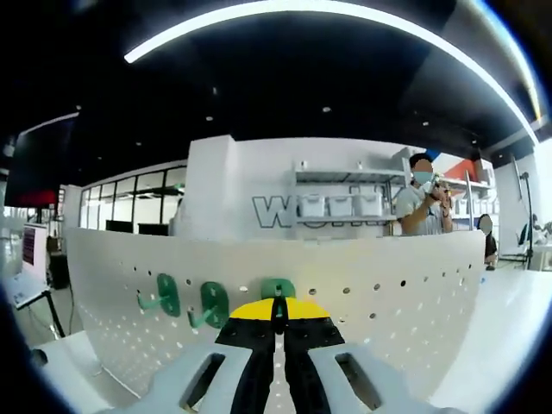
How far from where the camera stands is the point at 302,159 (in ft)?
8.805

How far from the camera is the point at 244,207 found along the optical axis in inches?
106.71

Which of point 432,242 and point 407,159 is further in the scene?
point 407,159

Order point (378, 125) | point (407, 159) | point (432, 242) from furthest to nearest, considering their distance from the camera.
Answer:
point (378, 125) → point (407, 159) → point (432, 242)

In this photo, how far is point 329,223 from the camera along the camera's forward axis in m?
2.524

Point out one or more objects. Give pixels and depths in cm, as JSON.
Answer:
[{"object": "pegboard", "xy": [414, 293], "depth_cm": 11.6}, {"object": "green hook", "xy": [278, 288], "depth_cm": 12.5}]

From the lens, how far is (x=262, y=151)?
2.768m

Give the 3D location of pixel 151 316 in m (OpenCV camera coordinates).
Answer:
(-0.138, 0.111, 0.138)

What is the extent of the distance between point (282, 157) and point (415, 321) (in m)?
2.783

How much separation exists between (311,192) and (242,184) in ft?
3.442

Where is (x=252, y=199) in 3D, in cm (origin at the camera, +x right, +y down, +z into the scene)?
(-40.4, -20.9, 271.0)

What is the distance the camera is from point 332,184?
8.406ft

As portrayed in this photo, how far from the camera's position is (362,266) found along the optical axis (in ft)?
0.405

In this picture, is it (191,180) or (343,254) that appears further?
(191,180)

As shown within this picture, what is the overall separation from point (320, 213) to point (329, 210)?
128mm

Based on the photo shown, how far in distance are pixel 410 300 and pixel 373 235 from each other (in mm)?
2678

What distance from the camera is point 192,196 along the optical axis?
8.342 ft

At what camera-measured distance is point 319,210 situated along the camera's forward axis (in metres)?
1.992
